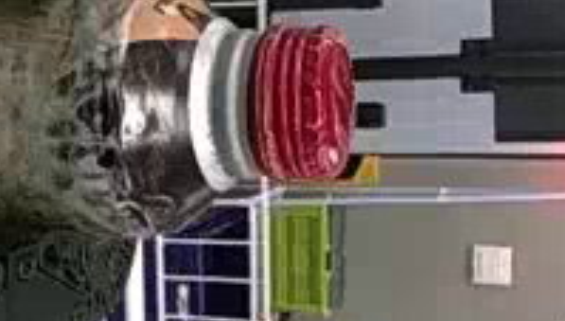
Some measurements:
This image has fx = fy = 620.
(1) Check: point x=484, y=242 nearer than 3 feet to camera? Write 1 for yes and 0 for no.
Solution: 0
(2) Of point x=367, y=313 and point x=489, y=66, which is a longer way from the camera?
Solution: Of point x=367, y=313 and point x=489, y=66, the one farther from the camera is point x=367, y=313.
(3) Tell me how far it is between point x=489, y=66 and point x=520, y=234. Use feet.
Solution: distance from point x=489, y=66 to point x=520, y=234 is roughly 3 feet
